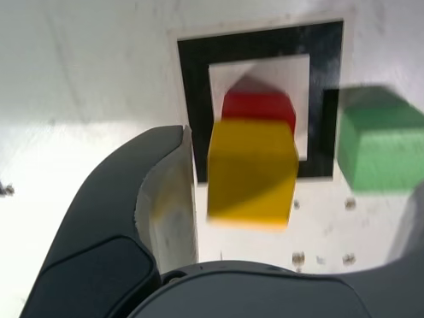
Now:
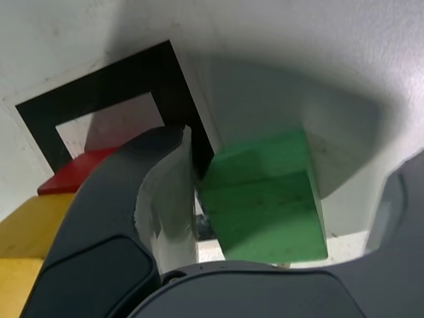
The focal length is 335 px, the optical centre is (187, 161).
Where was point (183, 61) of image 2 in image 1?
[346, 37]
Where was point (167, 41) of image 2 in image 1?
[342, 21]
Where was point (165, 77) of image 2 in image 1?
[326, 46]
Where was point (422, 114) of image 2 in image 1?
out of view
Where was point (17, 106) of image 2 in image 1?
[179, 41]
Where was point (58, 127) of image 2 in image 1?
[211, 67]
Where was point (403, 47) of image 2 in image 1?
out of view
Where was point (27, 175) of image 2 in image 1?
[156, 104]
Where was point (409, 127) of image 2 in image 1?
out of view
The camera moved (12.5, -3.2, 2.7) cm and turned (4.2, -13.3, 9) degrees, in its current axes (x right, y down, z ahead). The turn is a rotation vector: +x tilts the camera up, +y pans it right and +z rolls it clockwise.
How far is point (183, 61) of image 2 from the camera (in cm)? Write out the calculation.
In image 1: (346, 37)
Lens distortion: small
Corrected for the turn = (346, 37) rotated by (-4.2, 13.3, -9) degrees = (424, 16)
Shift in x = 424 − 183 = 241 px
Pixels from centre = 424 − 187 = 237 px
Depth = (focal length × move right − pixels from centre × move ahead) / shift = (335 × 12.5 − 237 × 2.7) / 241 = (4187.5 − 639.9) / 241 = 3547.6 / 241 = 14.7 cm
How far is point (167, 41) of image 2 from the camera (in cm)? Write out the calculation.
In image 1: (342, 21)
Lens distortion: small
Corrected for the turn = (342, 21) rotated by (-4.2, 13.3, -9) degrees = (416, 1)
Shift in x = 416 − 167 = 249 px
Pixels from centre = 416 − 187 = 229 px
Depth = (focal length × move right − pixels from centre × move ahead) / shift = (335 × 12.5 − 229 × 2.7) / 249 = (4187.5 − 618.3) / 249 = 3569.2 / 249 = 14.3 cm
